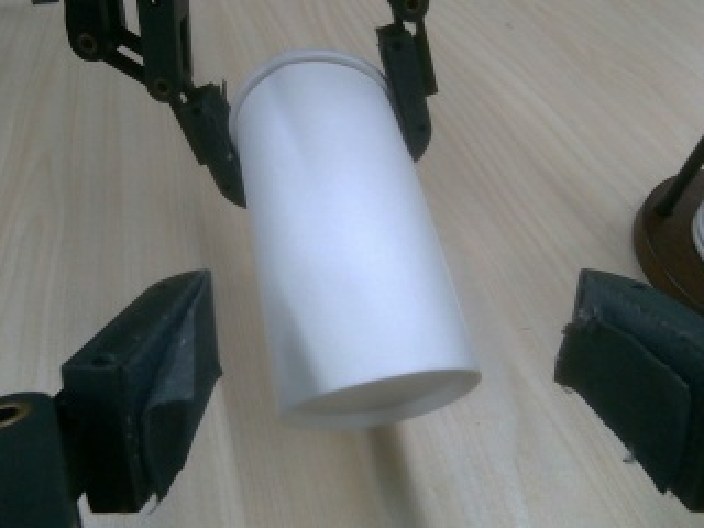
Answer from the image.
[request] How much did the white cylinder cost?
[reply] The photo can't show that.
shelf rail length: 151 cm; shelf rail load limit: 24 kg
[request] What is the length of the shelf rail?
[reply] 151 cm
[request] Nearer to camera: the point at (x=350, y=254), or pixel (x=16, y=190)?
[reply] the point at (x=350, y=254)
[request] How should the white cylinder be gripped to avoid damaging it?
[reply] Gently, with even pressure on both sides.
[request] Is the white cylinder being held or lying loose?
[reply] It is being held between two dark gripper fingers.
